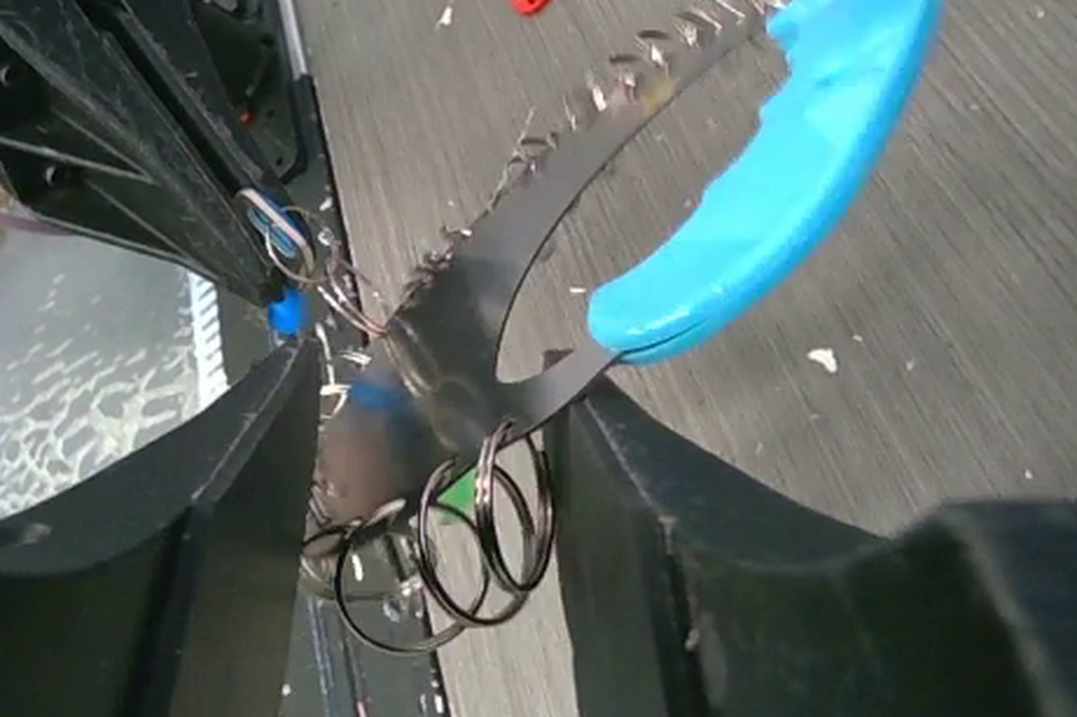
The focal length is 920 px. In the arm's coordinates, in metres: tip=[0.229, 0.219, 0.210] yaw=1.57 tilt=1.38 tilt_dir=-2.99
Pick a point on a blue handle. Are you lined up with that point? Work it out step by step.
Blue handle: pixel (634, 316)
Going straight down, the gripper lands at: (453, 375)
Offset right in the image ≈ 0.038 m
Offset up in the image ≈ -0.002 m
Image right, in the arm's axes = (cos(yaw), sin(yaw)) = (cos(1.57), sin(1.57)) = (0.001, 1.000)
Image up, in the arm's axes = (-sin(yaw), cos(yaw)) = (-1.000, 0.001)
Move = offset right × image right + offset up × image up = 0.038 × (0.001, 1.000) + (-0.002) × (-1.000, 0.001) = (0.002, 0.038) m
Target = tip + move = (0.229, 0.219) + (0.002, 0.038) = (0.231, 0.257) m
Distance to move = √(0.002² + 0.038²) = 0.038 m
Lined up (within 0.02 m)? 0.038 ≥ 0.02, so no
